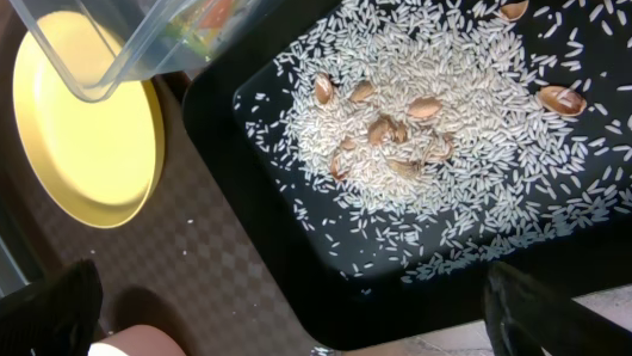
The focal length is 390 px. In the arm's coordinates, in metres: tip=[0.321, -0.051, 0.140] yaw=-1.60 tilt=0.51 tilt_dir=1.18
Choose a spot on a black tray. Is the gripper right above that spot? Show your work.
Black tray: pixel (614, 255)
Spot straight below the gripper: (405, 156)
Gap right in the picture ≈ 0.098 m
Gap up in the picture ≈ -0.031 m
Picture right, in the arm's axes = (cos(yaw), sin(yaw)) = (cos(-1.60), sin(-1.60)) = (-0.029, -1.000)
Picture up, in the arm's axes = (-sin(yaw), cos(yaw)) = (1.000, -0.029)
Move = gap right × picture right + gap up × picture up = 0.098 × (-0.029, -1.000) + (-0.031) × (1.000, -0.029) = (-0.034, -0.097) m
Target = tip + move = (0.321, -0.051) + (-0.034, -0.097) = (0.287, -0.148) m
Length of the move = √((-0.034)² + (-0.097)²) = 0.103 m
Lined up (within 0.02 m)? 0.103 ≥ 0.02, so no
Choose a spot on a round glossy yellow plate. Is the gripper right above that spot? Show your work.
Round glossy yellow plate: pixel (94, 142)
Spot straight below the gripper: (405, 156)
Gap right in the picture ≈ -0.275 m
Gap up in the picture ≈ -0.025 m (measured parallel to the ground, though from here the point appears above the landing spot)
Picture right, in the arm's axes = (cos(yaw), sin(yaw)) = (cos(-1.60), sin(-1.60)) = (-0.029, -1.000)
Picture up, in the arm's axes = (-sin(yaw), cos(yaw)) = (1.000, -0.029)
Move = gap right × picture right + gap up × picture up = -0.275 × (-0.029, -1.000) + (-0.025) × (1.000, -0.029) = (-0.017, 0.276) m
Target = tip + move = (0.321, -0.051) + (-0.017, 0.276) = (0.304, 0.225) m
Length of the move = √((-0.017)² + 0.276²) = 0.277 m
Lined up (within 0.02 m)? 0.277 ≥ 0.02, so no
